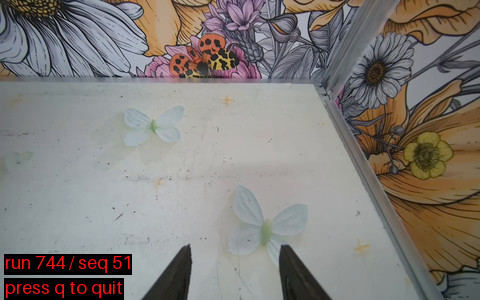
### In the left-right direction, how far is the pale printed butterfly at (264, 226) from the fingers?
1.6 in right, more or less.

